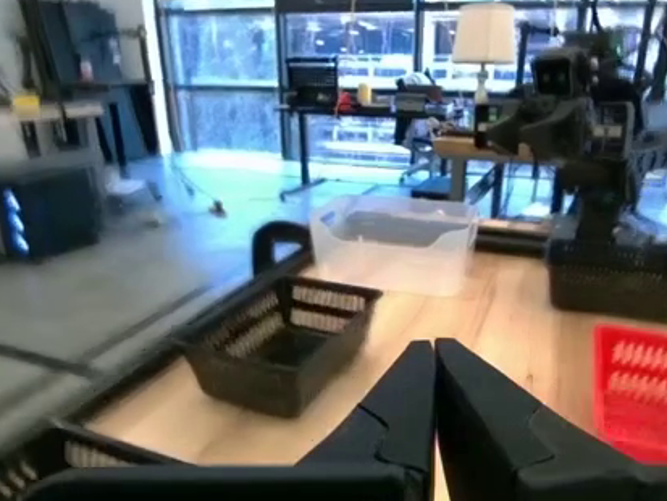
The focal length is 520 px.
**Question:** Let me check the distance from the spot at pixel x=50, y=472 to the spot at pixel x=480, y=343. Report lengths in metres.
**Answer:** Approx. 0.359m.

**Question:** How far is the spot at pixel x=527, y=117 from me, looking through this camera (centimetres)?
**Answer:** Approx. 56.5cm.

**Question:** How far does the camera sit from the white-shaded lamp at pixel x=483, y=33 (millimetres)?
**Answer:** Approx. 1938mm.

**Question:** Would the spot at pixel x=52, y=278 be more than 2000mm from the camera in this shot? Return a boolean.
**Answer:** True

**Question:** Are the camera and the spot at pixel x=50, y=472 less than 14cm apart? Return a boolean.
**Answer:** False

